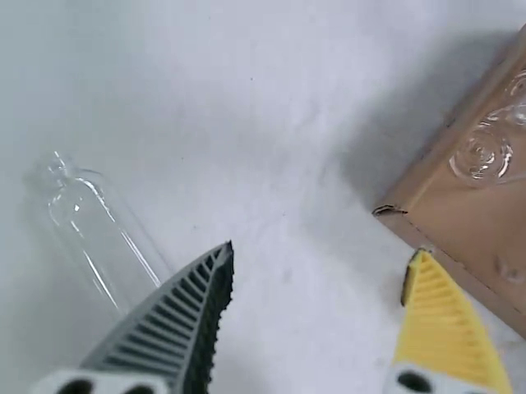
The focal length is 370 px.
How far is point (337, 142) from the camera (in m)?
0.212
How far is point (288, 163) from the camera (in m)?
0.212
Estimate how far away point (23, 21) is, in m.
0.211
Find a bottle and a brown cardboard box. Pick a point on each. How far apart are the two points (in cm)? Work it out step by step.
Bottle: pixel (103, 238), depth ≈ 21.3 cm
Brown cardboard box: pixel (430, 208), depth ≈ 20.8 cm
Difference across the image ≈ 18.4 cm
Depth difference = 21.3 − 20.8 = 0.5 cm
Distance = √(difference across the image² + depth difference²) = √(18.4² + 0.5²) = 18.4 cm
